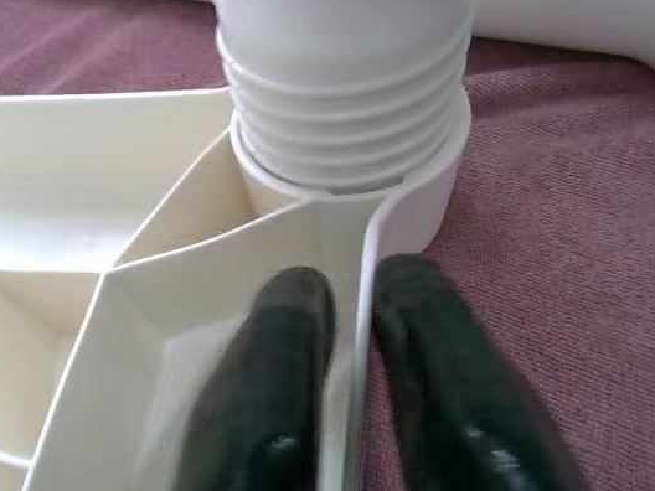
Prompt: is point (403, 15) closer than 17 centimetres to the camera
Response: yep

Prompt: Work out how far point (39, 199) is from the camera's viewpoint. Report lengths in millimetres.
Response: 196 millimetres

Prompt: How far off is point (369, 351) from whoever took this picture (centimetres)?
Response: 9 centimetres

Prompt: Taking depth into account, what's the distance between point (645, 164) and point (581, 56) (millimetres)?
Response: 54 millimetres

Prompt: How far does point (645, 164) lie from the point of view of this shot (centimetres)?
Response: 16 centimetres

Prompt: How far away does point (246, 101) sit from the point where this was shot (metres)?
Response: 0.11 metres

